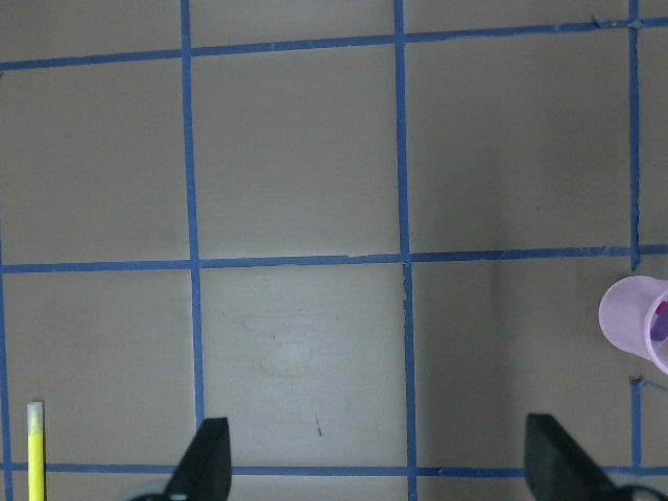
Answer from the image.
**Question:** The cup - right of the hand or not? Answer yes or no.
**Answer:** yes

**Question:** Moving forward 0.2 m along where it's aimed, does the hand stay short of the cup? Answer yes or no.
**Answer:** yes

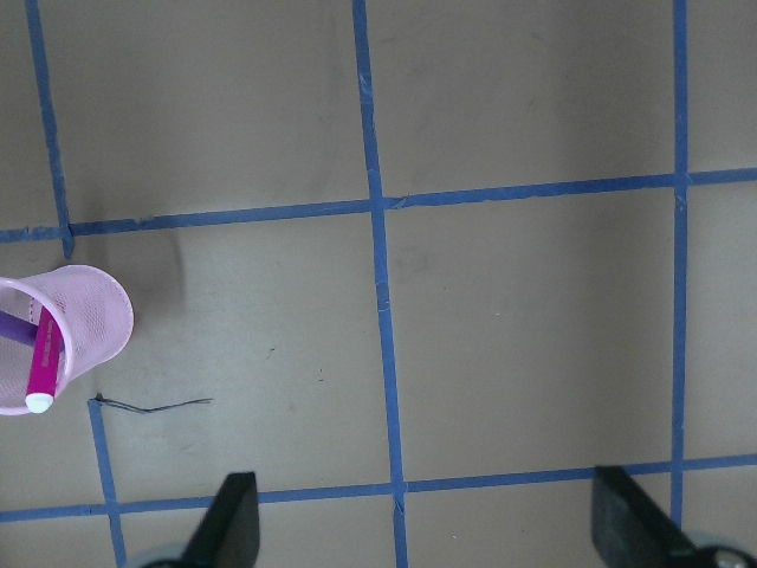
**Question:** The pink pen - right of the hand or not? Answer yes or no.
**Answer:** no

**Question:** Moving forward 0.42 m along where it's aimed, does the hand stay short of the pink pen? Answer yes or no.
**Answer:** no

